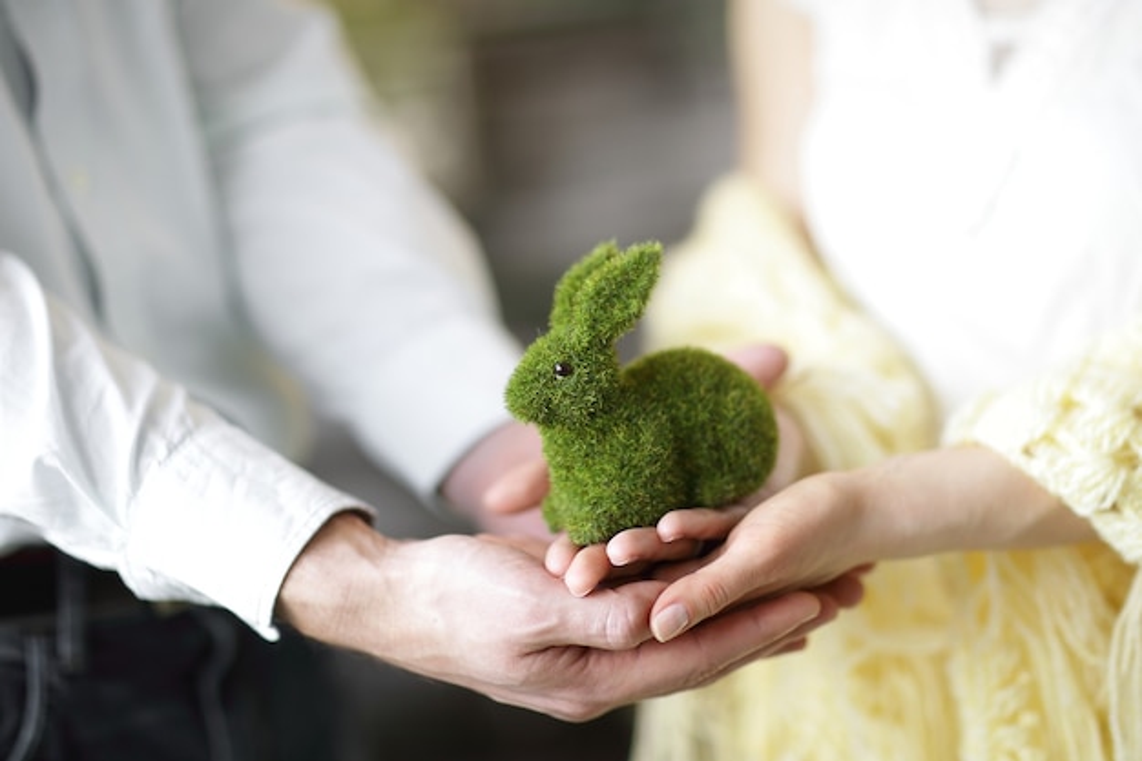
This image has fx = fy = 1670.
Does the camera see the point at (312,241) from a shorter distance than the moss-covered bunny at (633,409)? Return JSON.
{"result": false}
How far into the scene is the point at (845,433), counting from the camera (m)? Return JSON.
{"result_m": 0.667}
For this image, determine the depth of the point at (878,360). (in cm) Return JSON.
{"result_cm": 69.3}
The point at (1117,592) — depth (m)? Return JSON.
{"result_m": 0.641}
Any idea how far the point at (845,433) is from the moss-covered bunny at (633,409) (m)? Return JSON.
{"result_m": 0.133}
